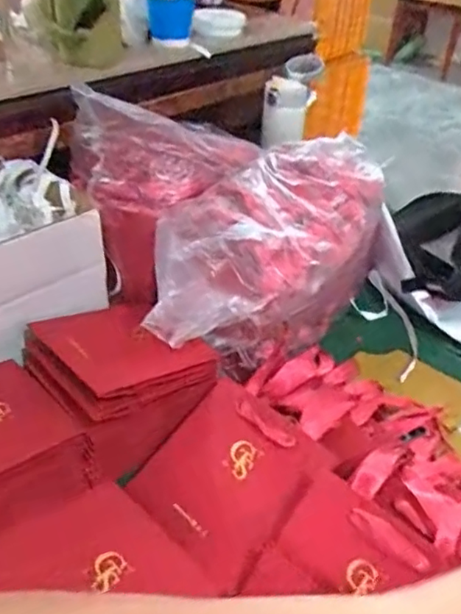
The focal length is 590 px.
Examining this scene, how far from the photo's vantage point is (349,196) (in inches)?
25.03

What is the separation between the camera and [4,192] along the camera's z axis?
632 mm

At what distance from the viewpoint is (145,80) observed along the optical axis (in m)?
0.743

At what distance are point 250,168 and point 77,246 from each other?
8.82 inches

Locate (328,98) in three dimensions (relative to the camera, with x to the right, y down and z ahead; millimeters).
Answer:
(299, -638, 1773)

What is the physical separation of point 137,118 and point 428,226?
437 mm

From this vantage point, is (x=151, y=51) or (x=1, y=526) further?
(x=151, y=51)

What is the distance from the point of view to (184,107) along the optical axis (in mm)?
829

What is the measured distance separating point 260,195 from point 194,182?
0.078 m

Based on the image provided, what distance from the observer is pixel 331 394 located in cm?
55.3

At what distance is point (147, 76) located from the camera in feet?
2.432

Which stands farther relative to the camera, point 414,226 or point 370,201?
point 414,226

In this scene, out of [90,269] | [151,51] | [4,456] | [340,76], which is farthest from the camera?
[340,76]

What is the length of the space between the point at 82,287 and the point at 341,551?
0.363 m

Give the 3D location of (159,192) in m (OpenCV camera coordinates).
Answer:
(-0.078, -0.126, 0.644)

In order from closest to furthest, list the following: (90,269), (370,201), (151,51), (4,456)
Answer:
(4,456)
(90,269)
(370,201)
(151,51)

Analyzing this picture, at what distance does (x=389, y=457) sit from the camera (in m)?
0.462

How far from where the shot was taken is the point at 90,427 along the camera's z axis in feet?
1.732

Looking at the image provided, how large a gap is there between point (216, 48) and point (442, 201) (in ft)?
1.335

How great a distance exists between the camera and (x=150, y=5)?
0.798 metres

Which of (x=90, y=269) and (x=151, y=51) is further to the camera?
(x=151, y=51)

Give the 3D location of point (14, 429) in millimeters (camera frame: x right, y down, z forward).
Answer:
(-191, 108, 533)

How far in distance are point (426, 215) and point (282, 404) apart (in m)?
0.428
